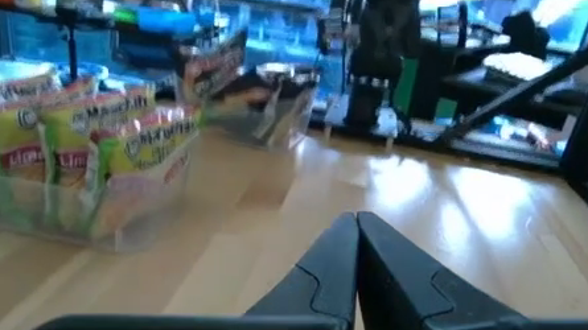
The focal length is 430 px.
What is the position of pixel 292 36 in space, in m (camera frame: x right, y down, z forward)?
(-0.007, -0.939, 3.097)

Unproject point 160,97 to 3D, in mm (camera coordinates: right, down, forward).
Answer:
(-229, -117, 743)

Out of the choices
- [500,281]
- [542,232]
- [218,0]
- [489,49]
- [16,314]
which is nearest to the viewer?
[16,314]

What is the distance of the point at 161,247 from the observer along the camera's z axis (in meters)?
0.391

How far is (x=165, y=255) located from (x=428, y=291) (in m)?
0.348

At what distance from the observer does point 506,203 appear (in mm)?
581

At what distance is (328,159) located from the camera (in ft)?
2.088

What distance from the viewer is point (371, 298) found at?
0.084m

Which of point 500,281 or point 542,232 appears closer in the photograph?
point 500,281

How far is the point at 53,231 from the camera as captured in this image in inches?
14.70

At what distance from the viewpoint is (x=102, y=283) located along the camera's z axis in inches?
13.44

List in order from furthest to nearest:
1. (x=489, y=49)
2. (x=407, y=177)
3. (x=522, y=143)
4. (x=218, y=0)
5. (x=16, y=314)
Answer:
(x=218, y=0)
(x=489, y=49)
(x=522, y=143)
(x=407, y=177)
(x=16, y=314)

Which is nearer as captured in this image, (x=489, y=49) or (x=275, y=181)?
(x=275, y=181)

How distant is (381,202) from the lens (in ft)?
1.745

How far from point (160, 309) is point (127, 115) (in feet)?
0.614

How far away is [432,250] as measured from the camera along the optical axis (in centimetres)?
44.9

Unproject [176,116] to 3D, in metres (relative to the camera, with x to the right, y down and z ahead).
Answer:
(-0.109, -0.045, 0.403)

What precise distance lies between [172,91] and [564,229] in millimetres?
630

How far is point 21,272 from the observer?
1.110ft

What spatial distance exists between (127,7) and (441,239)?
213.6 centimetres

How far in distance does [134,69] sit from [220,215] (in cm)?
280.5

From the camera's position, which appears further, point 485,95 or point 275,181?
point 485,95

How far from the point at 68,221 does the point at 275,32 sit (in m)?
2.922
